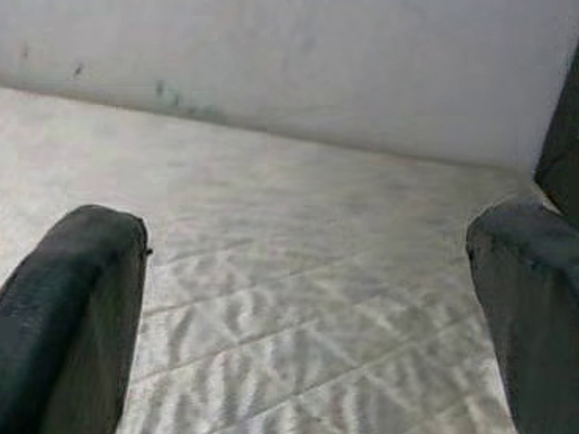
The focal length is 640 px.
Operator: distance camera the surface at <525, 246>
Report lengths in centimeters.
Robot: 8.6 centimetres or so.
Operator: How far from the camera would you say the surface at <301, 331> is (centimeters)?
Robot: Its depth is about 76.7 centimetres.
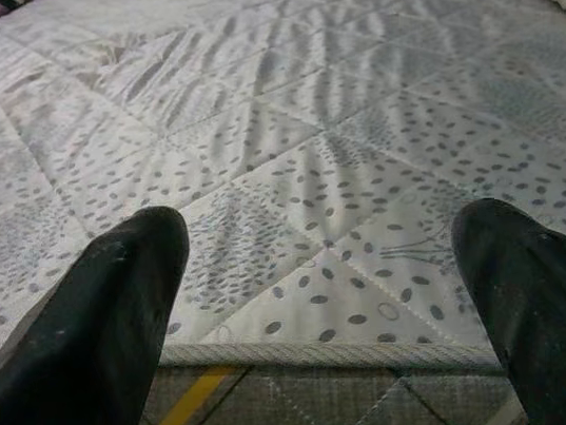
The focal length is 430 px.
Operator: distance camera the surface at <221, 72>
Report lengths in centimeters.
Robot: 47.6 centimetres or so.
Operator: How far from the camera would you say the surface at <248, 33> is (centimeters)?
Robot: Its depth is about 57.4 centimetres.
